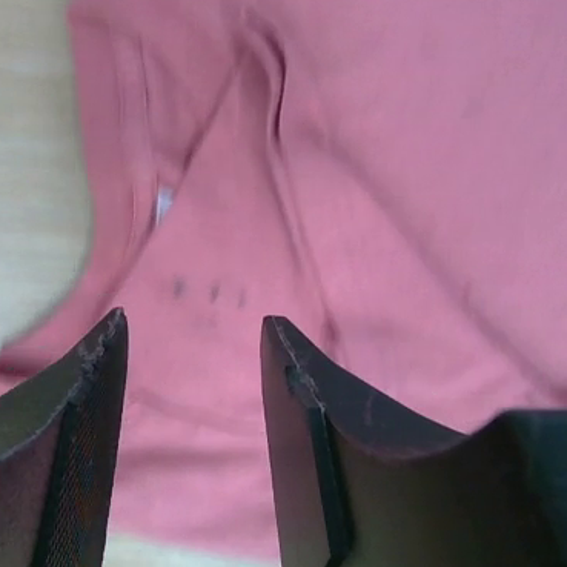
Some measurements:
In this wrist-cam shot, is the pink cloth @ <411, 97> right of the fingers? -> yes
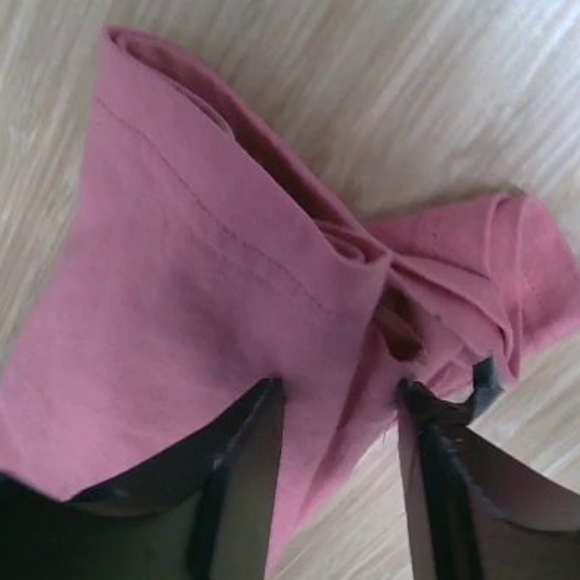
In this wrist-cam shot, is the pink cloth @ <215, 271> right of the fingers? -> no
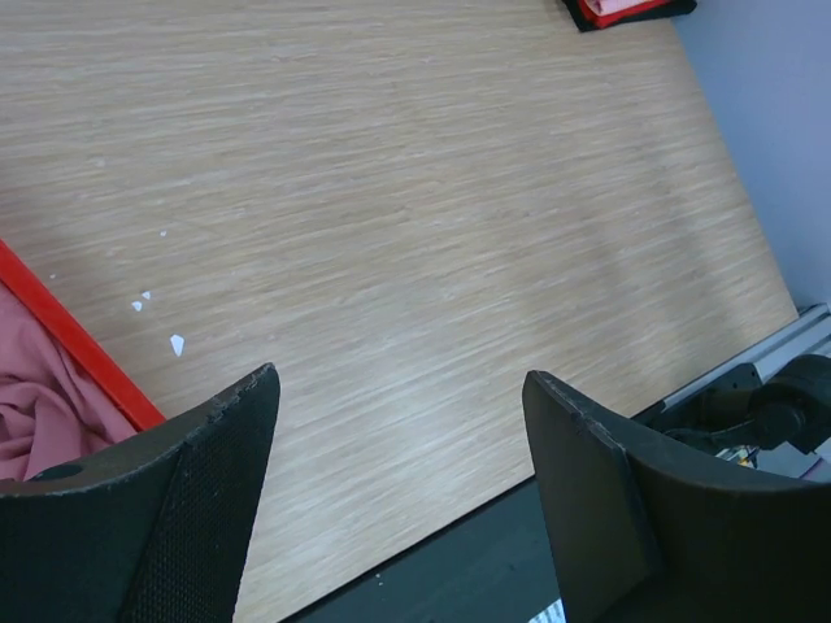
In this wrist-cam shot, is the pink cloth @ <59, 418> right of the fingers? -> no
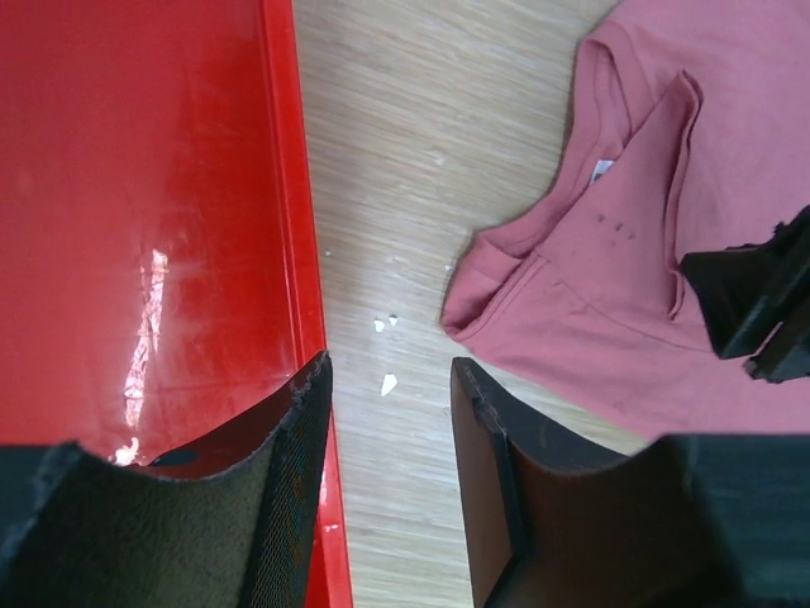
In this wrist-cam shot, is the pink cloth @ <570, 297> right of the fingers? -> yes
